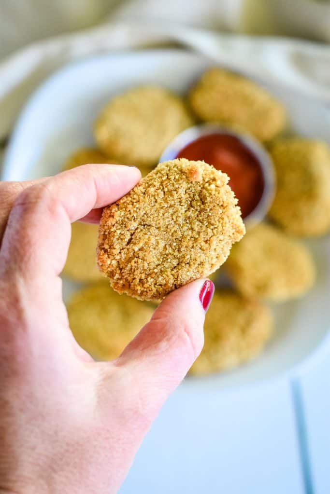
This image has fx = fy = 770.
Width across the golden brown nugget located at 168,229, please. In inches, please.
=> 2.2 inches.
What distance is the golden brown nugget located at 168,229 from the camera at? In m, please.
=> 0.278 meters.
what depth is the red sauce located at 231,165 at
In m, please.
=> 0.397 meters.
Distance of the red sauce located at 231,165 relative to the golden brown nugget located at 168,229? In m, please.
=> 0.128 meters.
